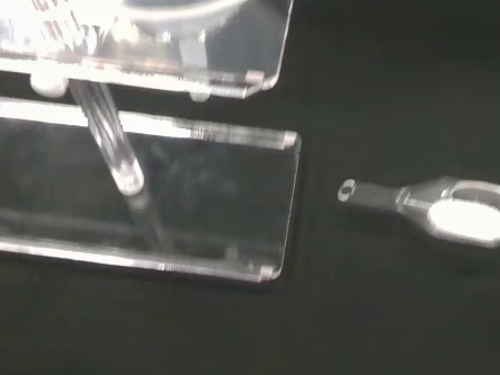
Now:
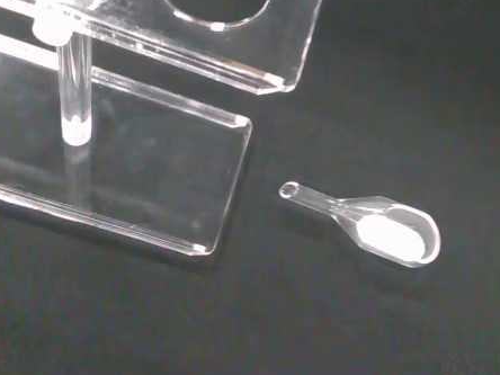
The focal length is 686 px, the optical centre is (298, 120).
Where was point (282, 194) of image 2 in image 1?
[340, 197]
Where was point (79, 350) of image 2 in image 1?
out of view
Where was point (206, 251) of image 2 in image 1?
[274, 271]
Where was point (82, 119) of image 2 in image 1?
[130, 166]
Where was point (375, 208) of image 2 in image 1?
[442, 192]
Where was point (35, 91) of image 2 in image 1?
[88, 151]
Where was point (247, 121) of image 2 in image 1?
[295, 136]
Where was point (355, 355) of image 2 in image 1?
[451, 349]
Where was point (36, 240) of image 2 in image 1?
[111, 291]
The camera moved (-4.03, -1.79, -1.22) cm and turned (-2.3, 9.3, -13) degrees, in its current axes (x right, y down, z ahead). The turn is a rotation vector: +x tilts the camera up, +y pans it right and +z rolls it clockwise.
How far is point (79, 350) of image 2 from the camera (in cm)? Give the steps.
Match in image 1: out of view, so can't triangulate
Estimated depth ≈ 36.5 cm
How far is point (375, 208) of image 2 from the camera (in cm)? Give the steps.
Match in image 1: (442, 192)
Lens distortion: small
With the camera's turn undone = (442, 192) rotated by (2.3, -9.3, 13) degrees = (313, 181)
Shift in x = 313 − 375 = -62 px
Pixels from centre = 313 − 298 = 15 px
Depth = (focal length × move right − pixels from centre × move ahead) / shift = (686 × (-4.03) − 15 × (-1.22)) / (-62) = (-2764.58 − (-18.3)) / (-62) = -2746.28 / (-62) = 44.3 cm
